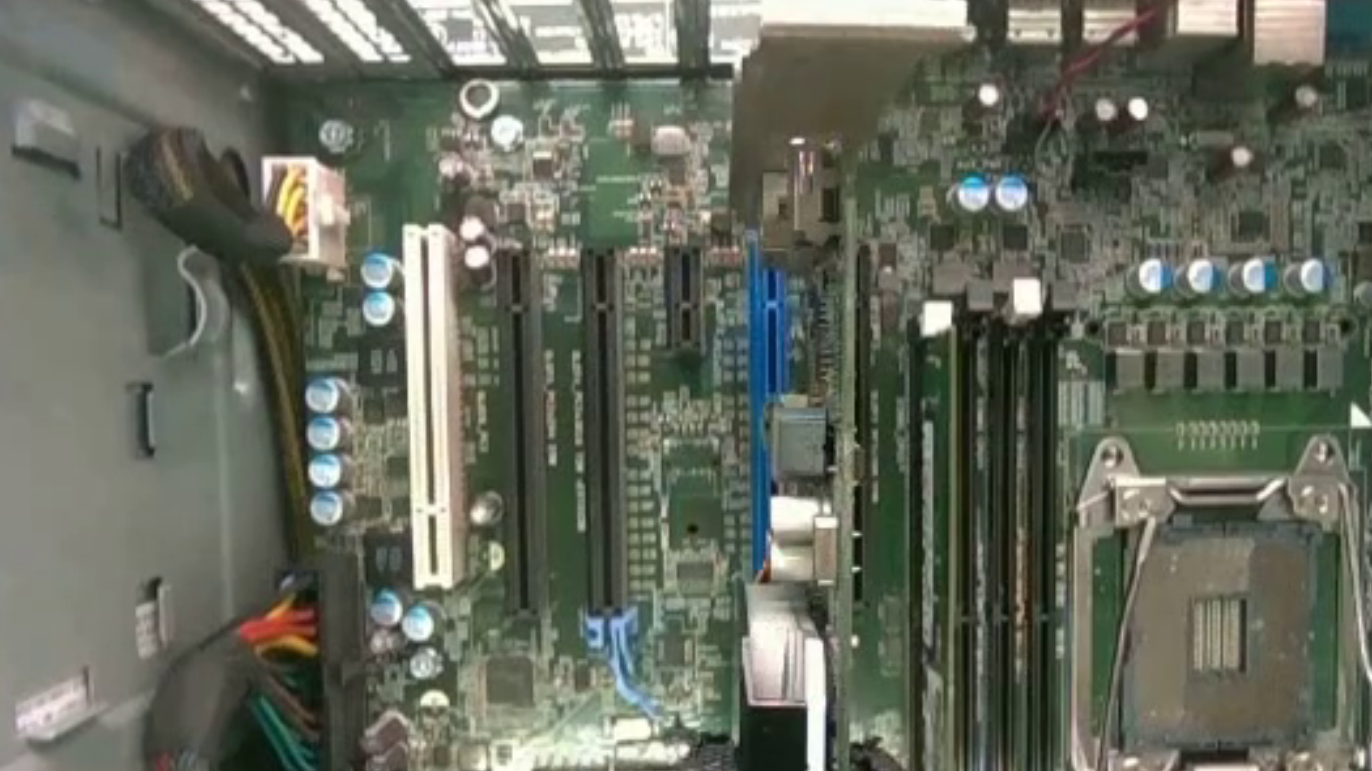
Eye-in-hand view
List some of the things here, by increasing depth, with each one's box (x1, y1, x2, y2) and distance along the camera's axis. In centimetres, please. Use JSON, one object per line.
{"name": "red wire", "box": [238, 612, 316, 643], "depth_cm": 22.9}
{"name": "white pci slot", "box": [402, 225, 468, 588], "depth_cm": 24.5}
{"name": "black pcie slot", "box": [580, 251, 627, 614], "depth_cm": 24.6}
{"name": "black pcie slot", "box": [664, 246, 706, 355], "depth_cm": 24.6}
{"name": "black pcie slot", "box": [497, 248, 549, 614], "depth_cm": 24.8}
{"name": "blue pcie slot", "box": [747, 233, 792, 572], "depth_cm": 25.1}

